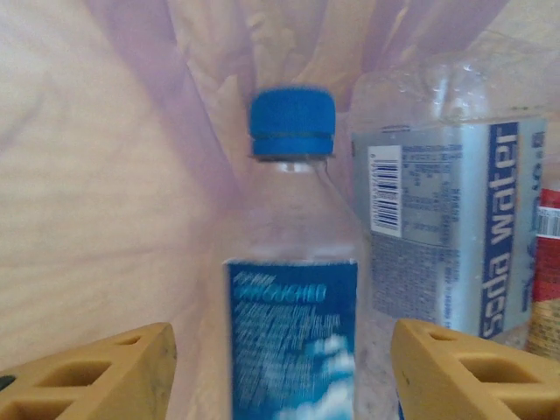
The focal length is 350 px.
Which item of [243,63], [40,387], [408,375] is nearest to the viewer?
[40,387]

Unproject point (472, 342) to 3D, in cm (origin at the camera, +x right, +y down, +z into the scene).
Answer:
(4.3, 2.9, 7.5)

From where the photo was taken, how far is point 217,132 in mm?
208

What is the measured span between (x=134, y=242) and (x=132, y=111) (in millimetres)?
85

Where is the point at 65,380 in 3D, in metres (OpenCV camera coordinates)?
(-0.044, 0.036, 0.071)

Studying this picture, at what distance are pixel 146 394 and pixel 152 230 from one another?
0.15 metres

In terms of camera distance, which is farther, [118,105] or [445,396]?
[118,105]

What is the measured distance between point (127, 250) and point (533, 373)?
0.699 feet

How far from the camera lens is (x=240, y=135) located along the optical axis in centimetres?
20.5

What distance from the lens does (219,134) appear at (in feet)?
0.68

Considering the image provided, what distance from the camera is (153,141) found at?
0.22 m

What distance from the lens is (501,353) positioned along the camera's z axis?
0.07 meters

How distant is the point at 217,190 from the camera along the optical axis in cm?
21.2

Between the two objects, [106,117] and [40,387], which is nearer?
[40,387]

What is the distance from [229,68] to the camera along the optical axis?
0.20 metres

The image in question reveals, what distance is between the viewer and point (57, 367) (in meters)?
0.07

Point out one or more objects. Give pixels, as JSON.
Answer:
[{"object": "clear blue-capped bottle", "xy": [293, 290]}, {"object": "soda water bottle", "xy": [446, 237]}]
